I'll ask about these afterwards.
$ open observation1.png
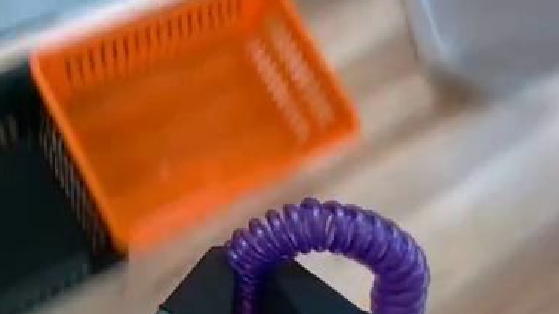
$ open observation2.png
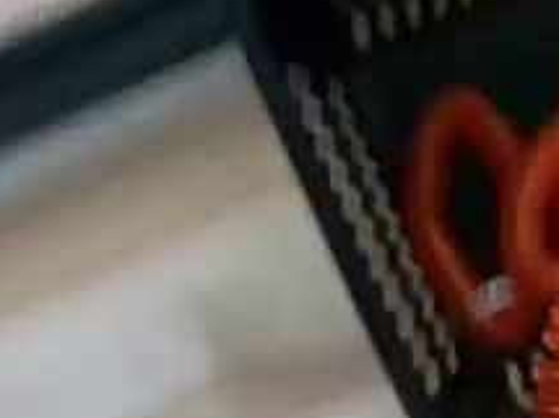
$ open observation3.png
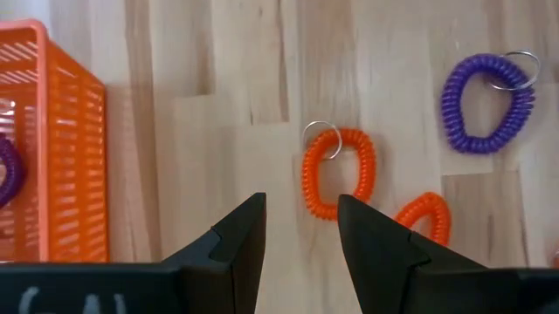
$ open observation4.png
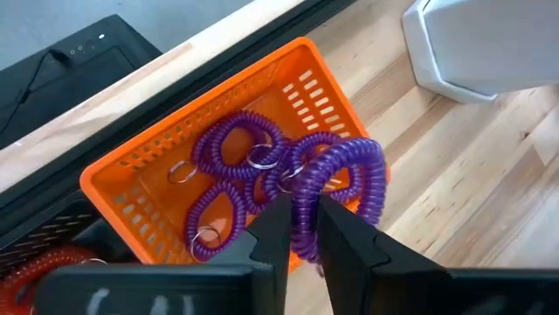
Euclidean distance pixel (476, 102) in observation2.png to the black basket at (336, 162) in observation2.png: 4.6 cm
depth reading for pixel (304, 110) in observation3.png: 17.5 cm
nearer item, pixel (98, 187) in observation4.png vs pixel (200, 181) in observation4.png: Pixel (98, 187) in observation4.png
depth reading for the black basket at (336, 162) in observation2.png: 18.0 cm
